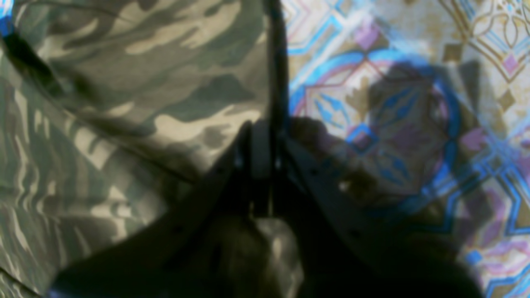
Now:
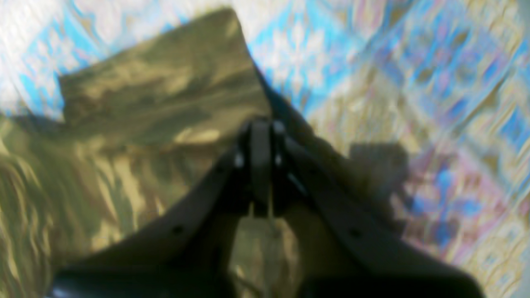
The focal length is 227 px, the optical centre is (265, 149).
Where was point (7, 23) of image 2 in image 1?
out of view
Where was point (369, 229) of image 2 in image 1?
on the gripper
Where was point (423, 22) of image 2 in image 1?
out of view
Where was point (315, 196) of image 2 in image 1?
on the gripper
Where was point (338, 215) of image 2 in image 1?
on the gripper
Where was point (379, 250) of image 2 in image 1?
on the gripper
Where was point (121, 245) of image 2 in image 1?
on the gripper
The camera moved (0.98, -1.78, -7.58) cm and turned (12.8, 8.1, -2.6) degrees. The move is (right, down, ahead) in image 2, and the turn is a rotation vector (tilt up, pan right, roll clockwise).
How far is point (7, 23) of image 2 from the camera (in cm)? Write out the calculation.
In image 1: out of view, so can't triangulate
Depth ~ 22.2 cm
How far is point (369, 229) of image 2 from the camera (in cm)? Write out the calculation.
In image 1: it moves with the camera, so can't triangulate
Depth ~ 6.0 cm
